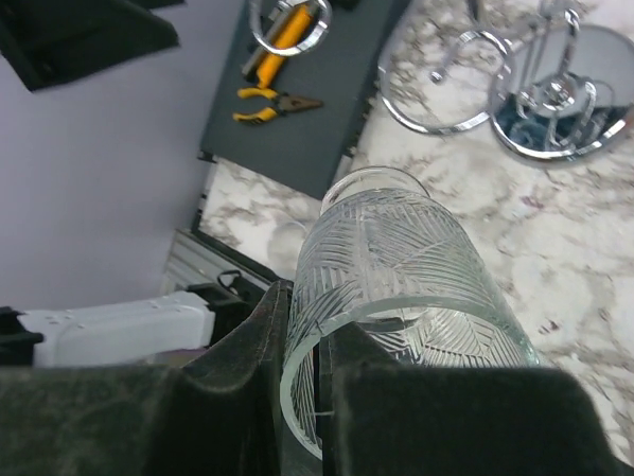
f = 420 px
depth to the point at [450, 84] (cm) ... 50.7
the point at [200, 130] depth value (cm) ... 77.4
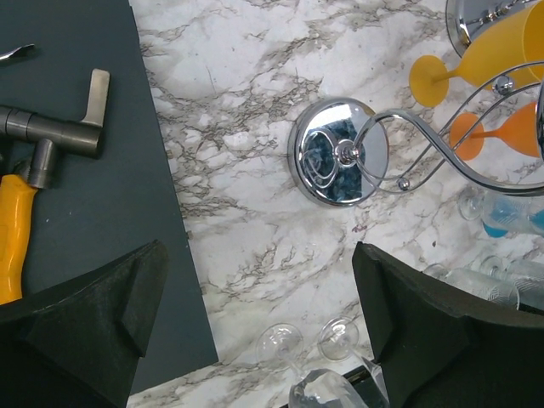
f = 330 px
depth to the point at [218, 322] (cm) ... 42.1
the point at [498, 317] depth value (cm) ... 6.6
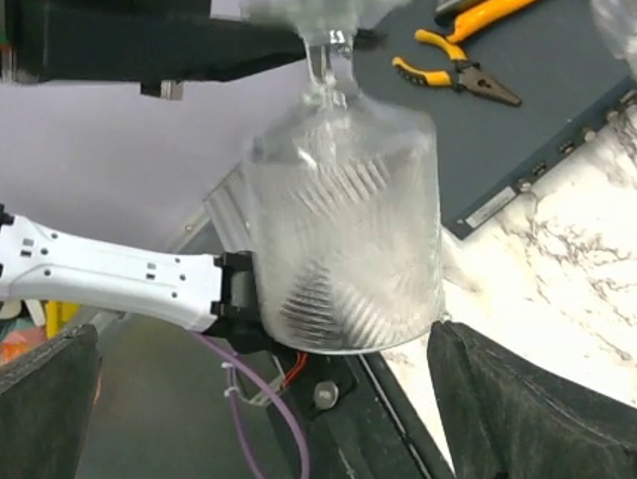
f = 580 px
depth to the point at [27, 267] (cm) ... 46.1
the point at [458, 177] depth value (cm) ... 56.2
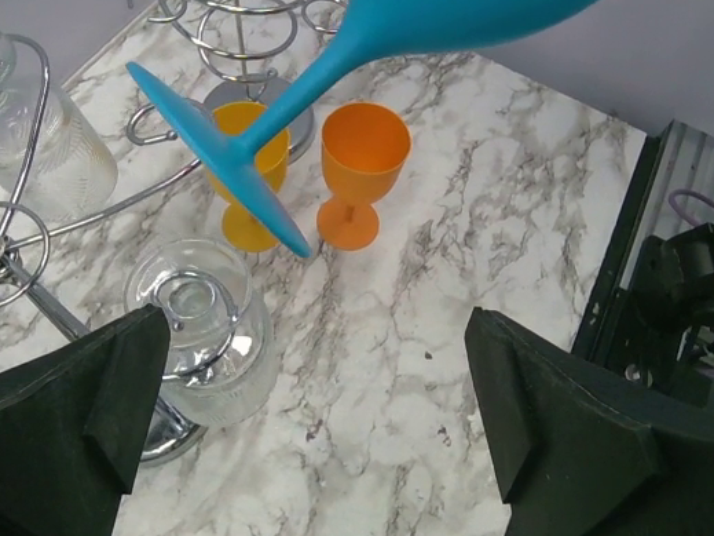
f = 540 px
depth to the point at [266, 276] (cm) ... 60.8
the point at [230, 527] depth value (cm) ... 50.1
